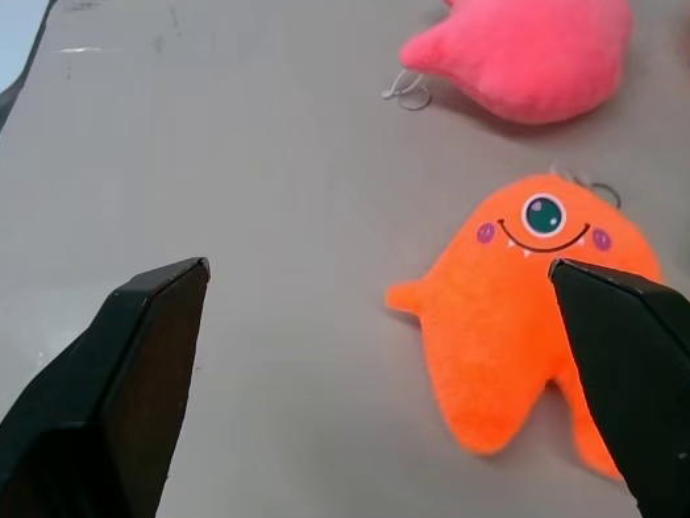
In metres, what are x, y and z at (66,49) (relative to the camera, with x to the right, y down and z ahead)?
(-0.193, -0.145, 0.348)

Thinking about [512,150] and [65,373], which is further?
[512,150]

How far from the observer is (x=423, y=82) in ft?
0.953

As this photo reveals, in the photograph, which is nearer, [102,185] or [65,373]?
[65,373]

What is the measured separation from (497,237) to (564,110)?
0.094 m

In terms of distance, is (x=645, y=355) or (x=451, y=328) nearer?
(x=645, y=355)

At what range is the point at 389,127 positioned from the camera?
0.916ft

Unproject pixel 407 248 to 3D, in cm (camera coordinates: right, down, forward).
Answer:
(2.9, -0.5, 24.6)

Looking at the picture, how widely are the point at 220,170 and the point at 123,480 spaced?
23.4 cm

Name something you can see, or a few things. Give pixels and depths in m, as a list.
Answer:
- toy [532, 309]: 0.188 m

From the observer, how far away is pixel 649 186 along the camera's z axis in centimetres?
24.2

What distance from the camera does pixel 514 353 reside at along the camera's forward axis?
0.613 feet

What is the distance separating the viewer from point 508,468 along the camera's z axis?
0.654 ft

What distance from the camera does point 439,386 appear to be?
195 mm

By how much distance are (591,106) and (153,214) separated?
228mm

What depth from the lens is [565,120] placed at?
266 millimetres

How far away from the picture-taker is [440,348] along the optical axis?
0.642ft

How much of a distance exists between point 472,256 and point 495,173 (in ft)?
0.254
